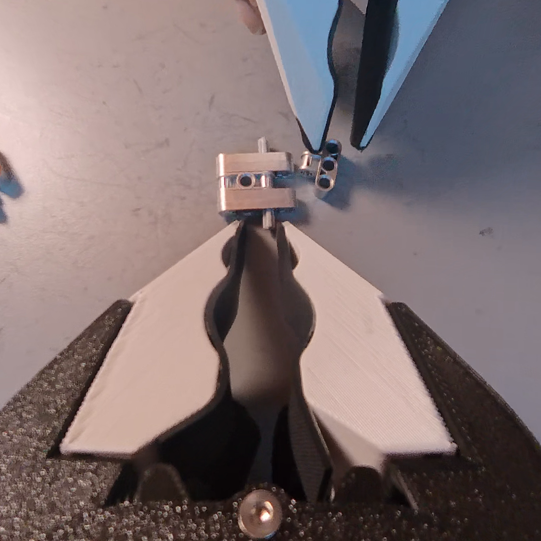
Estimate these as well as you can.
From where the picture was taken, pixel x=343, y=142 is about 0.166 metres away.
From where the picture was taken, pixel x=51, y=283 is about 0.147 metres away.
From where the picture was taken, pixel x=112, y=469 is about 0.061 metres away.
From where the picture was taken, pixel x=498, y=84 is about 0.176 metres away.
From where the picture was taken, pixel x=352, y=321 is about 0.091 metres away.
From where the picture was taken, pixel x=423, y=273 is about 0.154 metres away.
